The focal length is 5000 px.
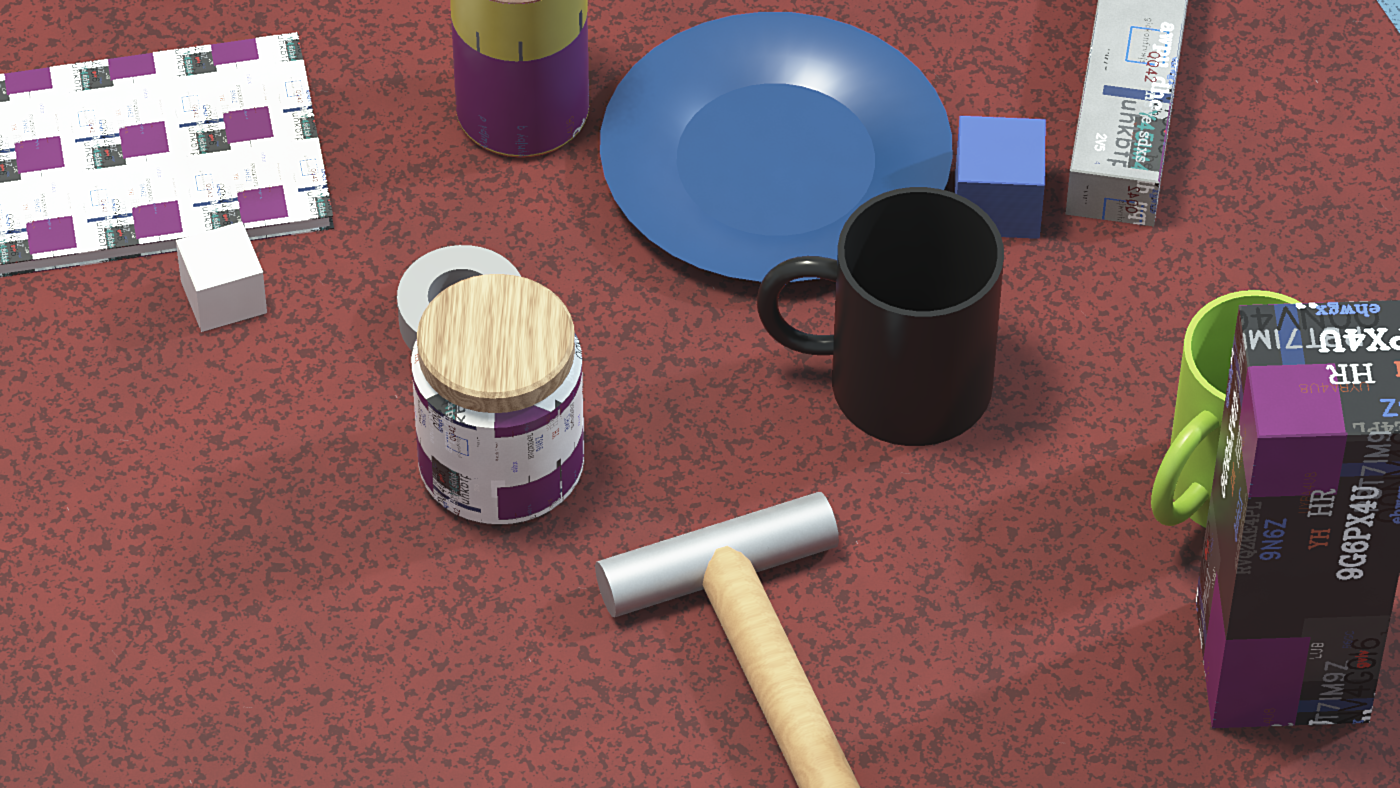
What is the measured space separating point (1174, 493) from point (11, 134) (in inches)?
23.56

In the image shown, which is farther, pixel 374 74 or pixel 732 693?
pixel 374 74

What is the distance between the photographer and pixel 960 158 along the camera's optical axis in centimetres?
240.8

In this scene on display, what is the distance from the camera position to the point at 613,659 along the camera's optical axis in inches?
89.81

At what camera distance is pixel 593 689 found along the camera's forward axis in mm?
2271

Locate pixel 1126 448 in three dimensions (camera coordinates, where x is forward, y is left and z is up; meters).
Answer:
(2.355, -0.201, -0.026)

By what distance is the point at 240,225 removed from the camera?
2.39 meters

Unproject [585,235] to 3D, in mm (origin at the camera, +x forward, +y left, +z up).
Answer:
(2432, 56, 77)

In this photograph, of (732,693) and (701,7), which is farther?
(701,7)

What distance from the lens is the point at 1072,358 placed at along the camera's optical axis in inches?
94.00

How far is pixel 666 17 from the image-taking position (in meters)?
2.52

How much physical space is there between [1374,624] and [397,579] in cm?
45.0

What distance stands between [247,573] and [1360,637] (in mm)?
511

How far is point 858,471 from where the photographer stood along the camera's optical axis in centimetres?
234.6

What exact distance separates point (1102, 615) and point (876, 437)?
14.3cm

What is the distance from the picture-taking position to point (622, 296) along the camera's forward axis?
2409 mm

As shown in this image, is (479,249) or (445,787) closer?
(445,787)
